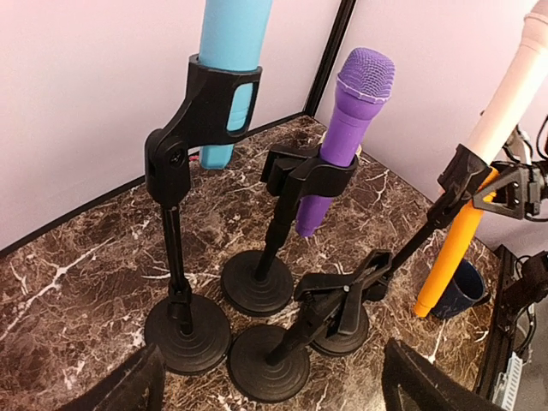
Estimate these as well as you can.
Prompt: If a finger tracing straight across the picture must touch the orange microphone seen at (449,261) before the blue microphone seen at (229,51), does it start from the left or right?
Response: Right

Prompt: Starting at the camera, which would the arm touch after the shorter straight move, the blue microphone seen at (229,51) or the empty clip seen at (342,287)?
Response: The blue microphone

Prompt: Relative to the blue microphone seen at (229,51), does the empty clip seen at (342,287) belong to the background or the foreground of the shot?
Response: The background

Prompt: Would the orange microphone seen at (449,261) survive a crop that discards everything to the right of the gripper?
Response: No

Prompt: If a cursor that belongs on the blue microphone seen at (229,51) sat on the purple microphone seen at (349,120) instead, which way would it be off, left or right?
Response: Right

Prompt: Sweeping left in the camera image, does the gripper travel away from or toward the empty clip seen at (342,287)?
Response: Away from

